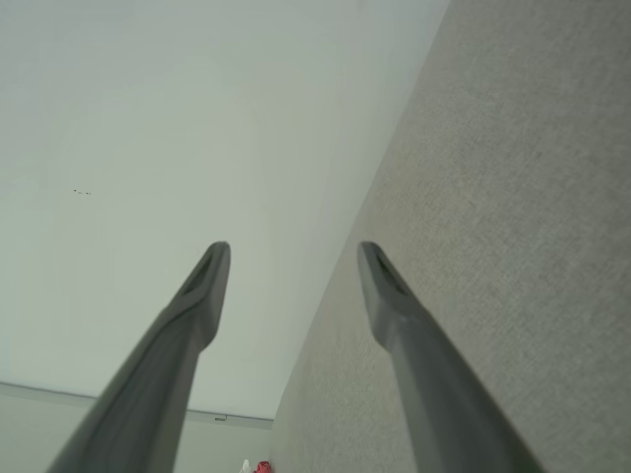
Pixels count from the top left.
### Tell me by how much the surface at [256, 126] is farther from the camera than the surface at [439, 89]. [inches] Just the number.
10.7

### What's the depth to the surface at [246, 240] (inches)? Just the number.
28.5

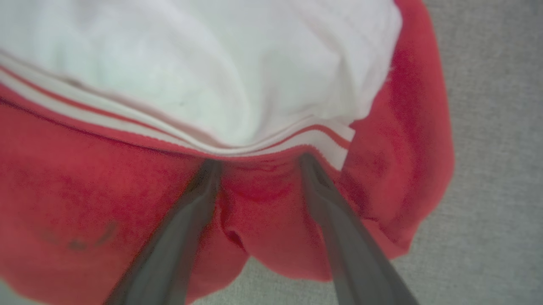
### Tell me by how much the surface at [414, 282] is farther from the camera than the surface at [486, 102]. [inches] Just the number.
0.8

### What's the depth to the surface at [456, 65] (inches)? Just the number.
2.9

